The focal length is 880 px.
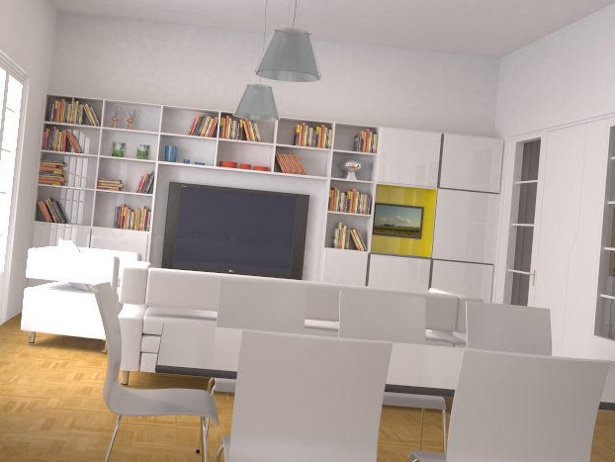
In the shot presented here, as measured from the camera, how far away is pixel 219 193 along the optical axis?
403 inches

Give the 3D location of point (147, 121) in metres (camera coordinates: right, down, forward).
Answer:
(-1.88, -1.29, 10.18)

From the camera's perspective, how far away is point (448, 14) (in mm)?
8869

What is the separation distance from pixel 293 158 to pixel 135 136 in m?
1.87

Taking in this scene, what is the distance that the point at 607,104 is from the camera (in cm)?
802

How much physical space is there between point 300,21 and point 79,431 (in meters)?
6.02

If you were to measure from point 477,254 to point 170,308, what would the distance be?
477 centimetres

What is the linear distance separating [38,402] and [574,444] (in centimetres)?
359

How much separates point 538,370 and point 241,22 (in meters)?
7.76

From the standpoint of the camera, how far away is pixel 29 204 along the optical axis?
940 centimetres

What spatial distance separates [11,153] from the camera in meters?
8.39

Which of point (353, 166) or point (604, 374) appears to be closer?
point (604, 374)

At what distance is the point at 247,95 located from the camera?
8.29 metres

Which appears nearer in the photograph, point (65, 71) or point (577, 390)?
point (577, 390)

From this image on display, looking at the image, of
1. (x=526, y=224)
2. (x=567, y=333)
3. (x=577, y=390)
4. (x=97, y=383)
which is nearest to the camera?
(x=577, y=390)

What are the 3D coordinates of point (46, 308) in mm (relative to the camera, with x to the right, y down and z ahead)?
(-2240, 666, 7430)

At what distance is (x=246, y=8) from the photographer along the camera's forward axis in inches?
364

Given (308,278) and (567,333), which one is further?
(308,278)

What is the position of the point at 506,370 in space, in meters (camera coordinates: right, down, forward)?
(0.62, 0.43, 2.83)

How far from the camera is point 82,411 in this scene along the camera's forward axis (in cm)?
534

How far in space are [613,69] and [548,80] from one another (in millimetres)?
1418

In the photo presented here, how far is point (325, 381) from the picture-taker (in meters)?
2.78

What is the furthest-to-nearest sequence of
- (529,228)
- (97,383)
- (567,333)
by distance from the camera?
(529,228) > (567,333) > (97,383)
